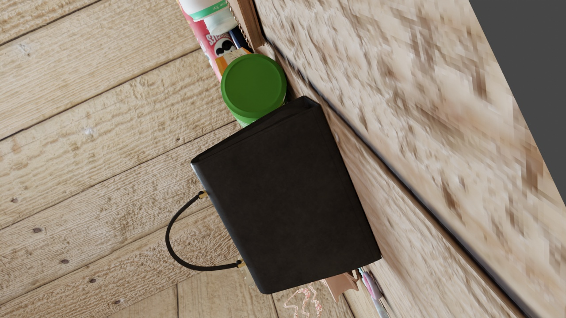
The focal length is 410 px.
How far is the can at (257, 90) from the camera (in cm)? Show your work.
Opposite edges: (224, 101), (281, 68)
Physical span ≈ 9.3 cm
Apparent span = √((281 − 224)² + (101 − 68)²) = 66 px
Distance = focal length × physical span / apparent span = 410 × 9.3 / 66 = 57.8 cm
